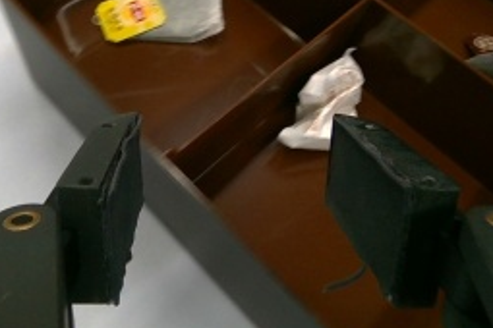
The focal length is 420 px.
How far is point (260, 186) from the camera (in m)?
0.187
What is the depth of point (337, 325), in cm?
16.3
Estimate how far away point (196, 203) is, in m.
0.123
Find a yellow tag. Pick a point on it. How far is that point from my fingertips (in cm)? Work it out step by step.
Where the fingertips would meet: at (235, 151), depth ≈ 11.4 cm
Yellow tag: at (132, 12), depth ≈ 21.8 cm
Forward = object depth − fingertip depth = 21.8 − 11.4 = 10.4 cm
Right of the fingertips ≈ -4.4 cm
Down from the fingertips ≈ -6.5 cm
Total distance = √(forward² + right² + down²) = √(10.4² + (-4.4)² + (-6.5)²) = 13.0 cm
